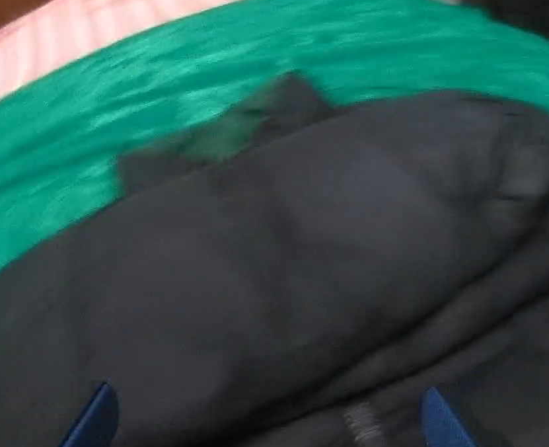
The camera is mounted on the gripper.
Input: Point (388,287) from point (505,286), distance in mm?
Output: Around 68 millimetres.
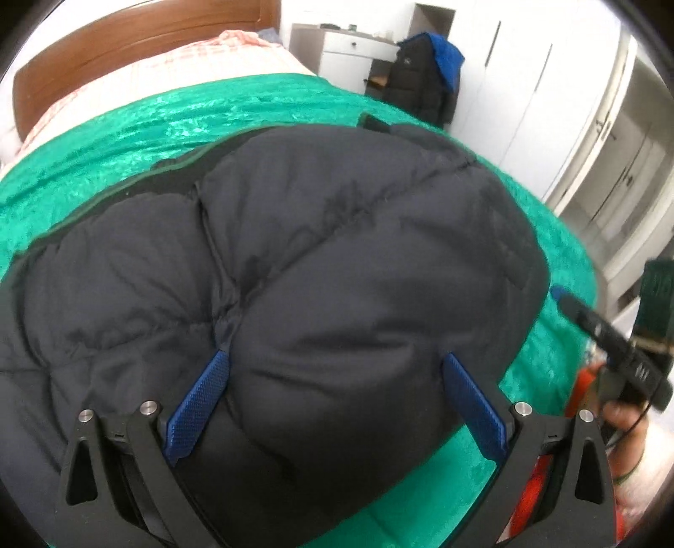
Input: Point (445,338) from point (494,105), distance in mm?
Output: Around 2180 millimetres.
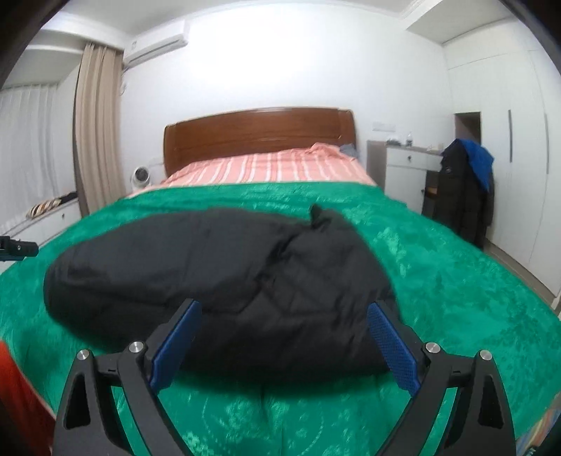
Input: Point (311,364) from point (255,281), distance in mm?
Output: Around 74 millimetres.
